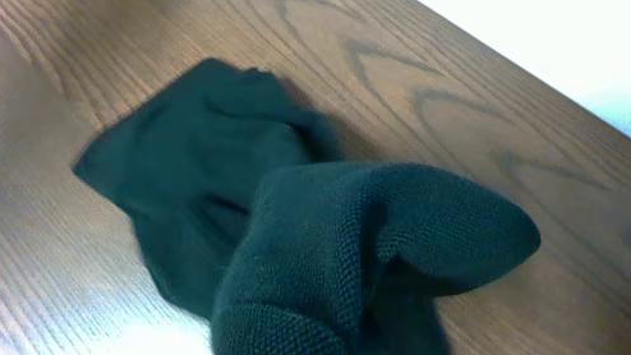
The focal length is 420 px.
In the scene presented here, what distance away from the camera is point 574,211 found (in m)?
0.39

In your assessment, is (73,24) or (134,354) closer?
(134,354)

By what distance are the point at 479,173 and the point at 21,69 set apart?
50.8 cm

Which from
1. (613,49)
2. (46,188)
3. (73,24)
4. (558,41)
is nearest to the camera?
(613,49)

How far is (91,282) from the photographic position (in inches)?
15.35

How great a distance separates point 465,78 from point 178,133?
1.012 ft

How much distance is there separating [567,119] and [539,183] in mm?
81

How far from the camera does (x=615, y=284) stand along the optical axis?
1.192 ft

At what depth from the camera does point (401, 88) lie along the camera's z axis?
17.20 inches

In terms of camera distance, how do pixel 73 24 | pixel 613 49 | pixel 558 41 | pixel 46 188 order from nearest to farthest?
pixel 613 49, pixel 558 41, pixel 46 188, pixel 73 24

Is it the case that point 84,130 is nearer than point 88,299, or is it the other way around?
point 88,299

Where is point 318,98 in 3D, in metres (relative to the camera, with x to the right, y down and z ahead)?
(0.004, -0.083, 0.438)

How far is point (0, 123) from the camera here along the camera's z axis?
0.45 metres

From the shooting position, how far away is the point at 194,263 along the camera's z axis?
1.255 ft

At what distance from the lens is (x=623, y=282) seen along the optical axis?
0.36 m

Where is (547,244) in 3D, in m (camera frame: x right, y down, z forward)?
(0.216, 0.062, 0.377)

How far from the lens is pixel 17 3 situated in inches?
19.66

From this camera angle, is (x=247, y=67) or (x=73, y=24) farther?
(x=73, y=24)

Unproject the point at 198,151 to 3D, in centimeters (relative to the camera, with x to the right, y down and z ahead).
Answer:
(-11.6, -2.7, 42.0)

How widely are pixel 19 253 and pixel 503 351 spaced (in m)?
0.45

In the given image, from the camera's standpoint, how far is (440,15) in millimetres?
465

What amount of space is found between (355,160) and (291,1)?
211 mm

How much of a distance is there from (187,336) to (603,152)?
17.16 inches
